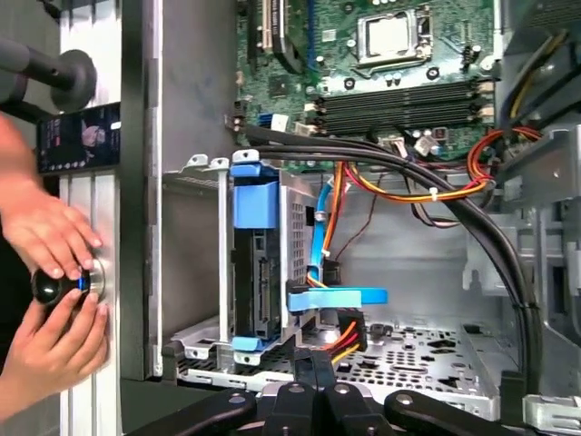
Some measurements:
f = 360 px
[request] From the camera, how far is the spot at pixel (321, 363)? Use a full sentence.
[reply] Looking through the camera, the spot at pixel (321, 363) is about 141mm away.
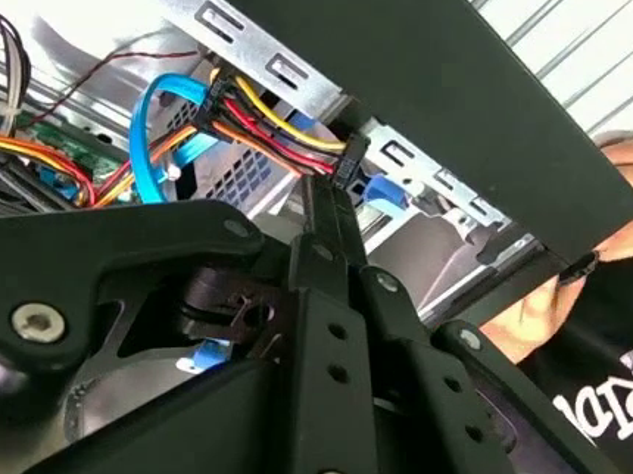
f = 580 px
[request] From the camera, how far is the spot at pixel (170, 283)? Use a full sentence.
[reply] Looking through the camera, the spot at pixel (170, 283) is about 109mm away.
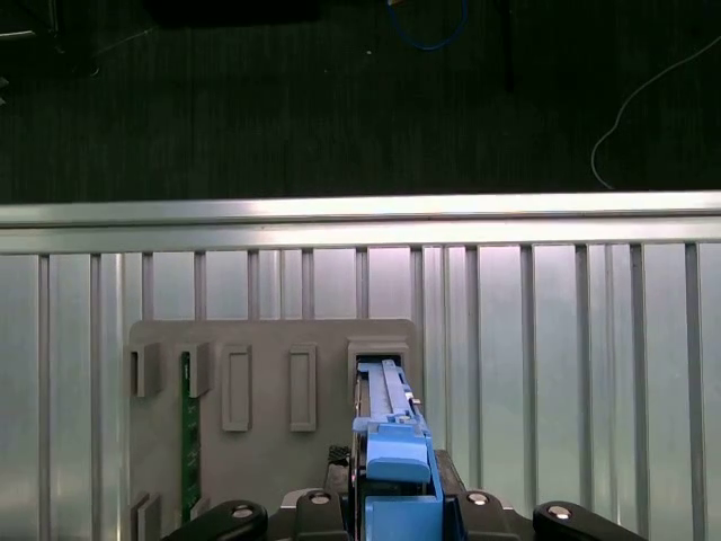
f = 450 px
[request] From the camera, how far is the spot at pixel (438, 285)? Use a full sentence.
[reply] Looking through the camera, the spot at pixel (438, 285) is about 323mm away.
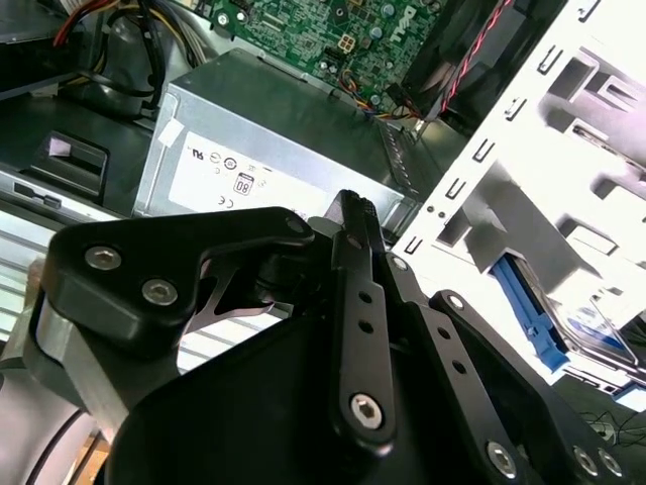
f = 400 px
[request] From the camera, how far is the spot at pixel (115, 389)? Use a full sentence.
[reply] Looking through the camera, the spot at pixel (115, 389) is about 65mm away.
